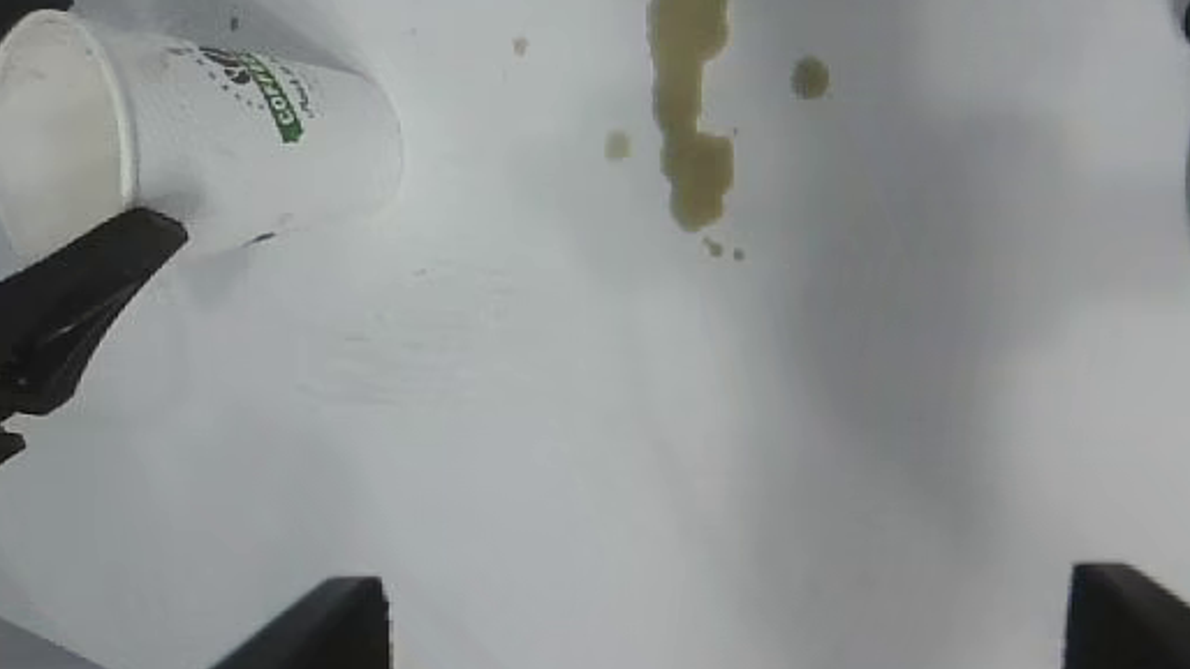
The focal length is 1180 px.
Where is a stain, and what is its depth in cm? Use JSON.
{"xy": [684, 19], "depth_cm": 36.6}
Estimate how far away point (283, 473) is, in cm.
50.8
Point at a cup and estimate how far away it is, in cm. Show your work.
Location: (251, 146)
Opposite edges: (187, 43), (196, 254)
Span in pixels = √((196 - 187)² + (254 - 43)²) = 211 px
Physical span ≈ 6.5 cm
Depth = focal length × physical span / span in pixels = 1180 × 6.5 / 211 = 36.4 cm
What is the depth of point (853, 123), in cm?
33.9
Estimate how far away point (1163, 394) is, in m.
0.301
